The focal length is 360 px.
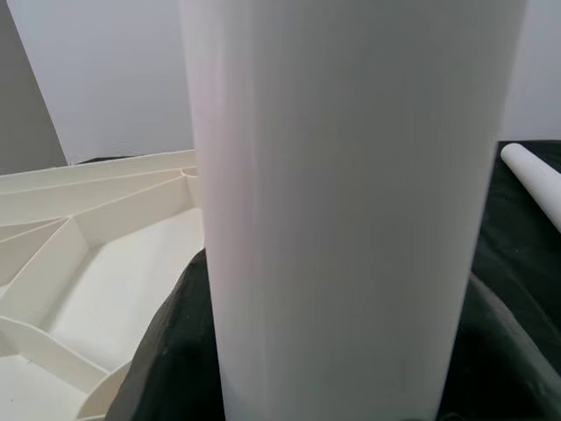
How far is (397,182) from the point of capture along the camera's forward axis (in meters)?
0.046

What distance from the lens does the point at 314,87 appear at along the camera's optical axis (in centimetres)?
4.2

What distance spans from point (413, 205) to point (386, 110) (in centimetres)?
1.4

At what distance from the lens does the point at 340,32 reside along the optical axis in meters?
0.039

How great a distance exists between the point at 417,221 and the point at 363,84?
0.067 feet

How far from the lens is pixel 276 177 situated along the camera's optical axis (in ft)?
0.153

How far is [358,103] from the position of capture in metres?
0.042

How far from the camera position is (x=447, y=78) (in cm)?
4.2

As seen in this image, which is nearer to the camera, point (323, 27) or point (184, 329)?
point (323, 27)

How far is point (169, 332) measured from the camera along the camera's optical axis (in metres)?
0.060

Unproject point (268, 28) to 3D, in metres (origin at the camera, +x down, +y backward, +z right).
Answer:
(-0.020, -0.040, -0.001)

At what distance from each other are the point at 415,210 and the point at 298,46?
0.026 meters

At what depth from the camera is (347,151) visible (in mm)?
44

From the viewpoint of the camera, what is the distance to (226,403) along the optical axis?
0.060 m

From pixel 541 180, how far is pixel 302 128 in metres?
0.382

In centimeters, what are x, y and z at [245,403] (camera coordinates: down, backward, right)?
(3.2, -5.7, -0.6)

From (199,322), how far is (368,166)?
39mm

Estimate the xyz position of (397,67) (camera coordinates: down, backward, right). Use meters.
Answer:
(-0.016, -0.041, 0.013)
